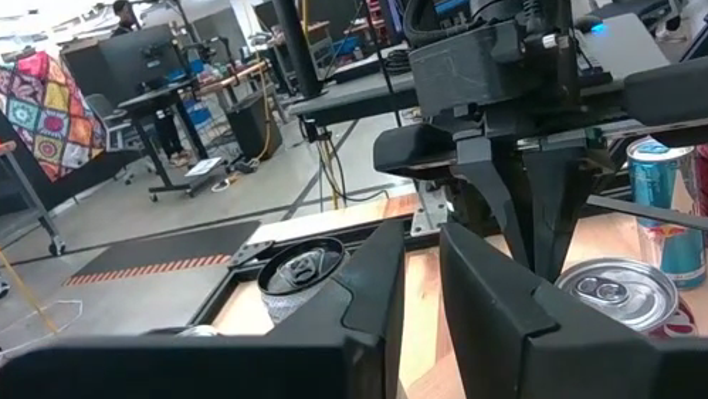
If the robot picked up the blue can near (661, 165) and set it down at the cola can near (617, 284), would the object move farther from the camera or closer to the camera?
Closer.
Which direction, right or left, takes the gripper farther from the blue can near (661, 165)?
Left.
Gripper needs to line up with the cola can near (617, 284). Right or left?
Right.
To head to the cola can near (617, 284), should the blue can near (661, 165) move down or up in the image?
Down.
